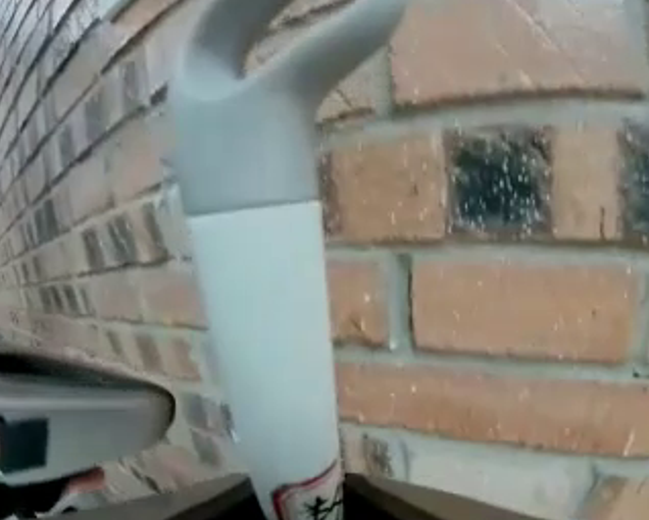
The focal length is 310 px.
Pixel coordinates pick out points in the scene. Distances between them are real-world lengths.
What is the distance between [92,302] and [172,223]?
217mm

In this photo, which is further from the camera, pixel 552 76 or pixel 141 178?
pixel 141 178

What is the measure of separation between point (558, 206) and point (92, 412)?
0.206 meters

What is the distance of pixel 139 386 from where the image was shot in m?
0.120

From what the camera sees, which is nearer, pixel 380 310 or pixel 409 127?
pixel 409 127

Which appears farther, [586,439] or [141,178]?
[141,178]

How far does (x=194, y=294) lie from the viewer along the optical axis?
0.236 m

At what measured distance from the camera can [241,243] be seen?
0.047 m

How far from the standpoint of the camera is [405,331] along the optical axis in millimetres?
162

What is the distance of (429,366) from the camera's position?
0.521ft

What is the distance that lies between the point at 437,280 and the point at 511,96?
91 millimetres

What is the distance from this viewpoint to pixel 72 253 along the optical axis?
332 mm

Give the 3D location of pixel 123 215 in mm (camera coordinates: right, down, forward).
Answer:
(-183, -47, 258)

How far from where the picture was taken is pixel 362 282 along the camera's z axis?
0.554 feet

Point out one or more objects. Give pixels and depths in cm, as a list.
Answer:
- white handle [268, 357]: 5.0 cm

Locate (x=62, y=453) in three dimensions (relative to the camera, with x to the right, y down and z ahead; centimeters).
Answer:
(-9.3, 6.2, 7.3)

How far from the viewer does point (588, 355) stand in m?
0.119

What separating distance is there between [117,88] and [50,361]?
0.754 ft
